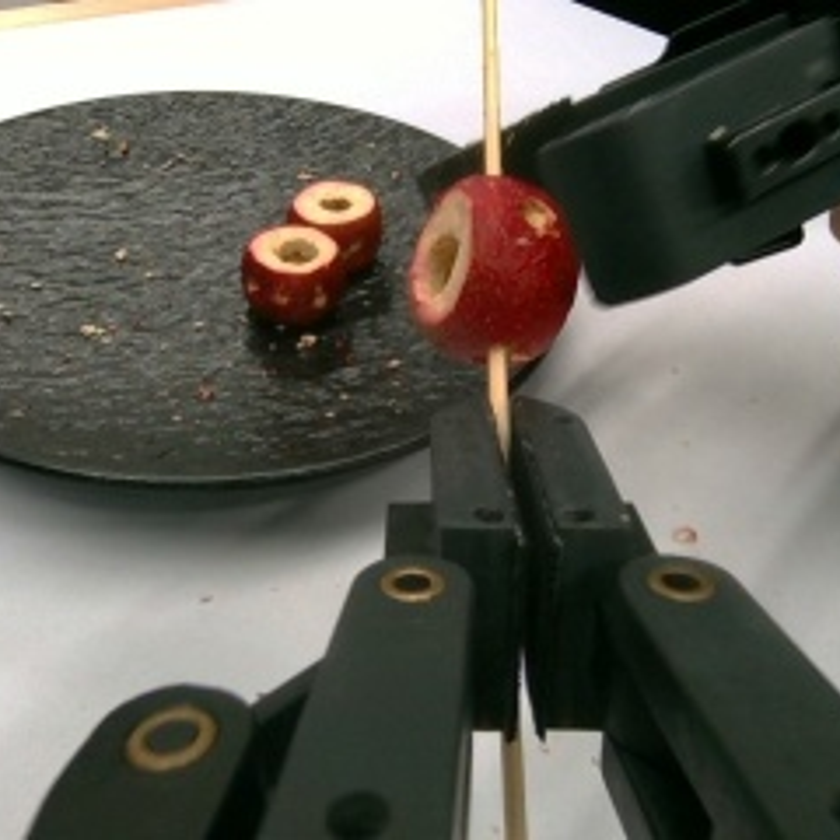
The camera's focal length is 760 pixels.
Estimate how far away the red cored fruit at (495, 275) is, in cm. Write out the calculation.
Actual size ~ 2.5 cm
Edges: (495, 176), (495, 344)
Size in pixels = 344 - 176 = 168 px
Depth = focal length * actual size / size in pixels = 760 * 2.5 / 168 = 11.3 cm
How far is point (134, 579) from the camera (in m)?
0.17
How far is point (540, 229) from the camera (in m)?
0.11
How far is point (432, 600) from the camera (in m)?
0.07
